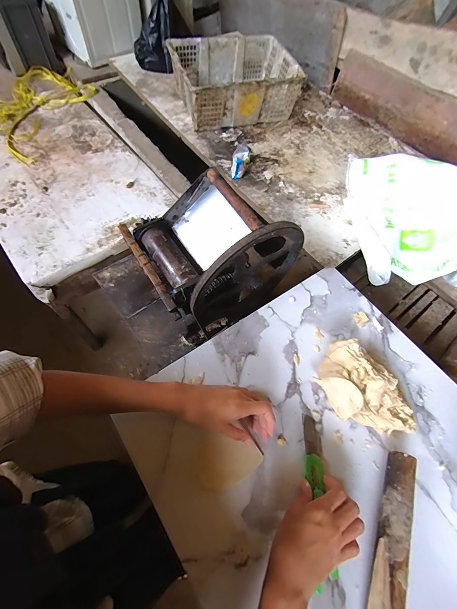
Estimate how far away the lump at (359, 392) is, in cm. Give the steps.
Edges: (328, 346), (414, 431)
Physical size ≈ 18.6 cm
Size in pixels = √((414 - 328)² + (431 - 346)²) = 121 px
Focal length ≈ 270 px
Distance = focal length · physical size / size in pixels = 270 · 18.6 / 121 = 41.5 cm
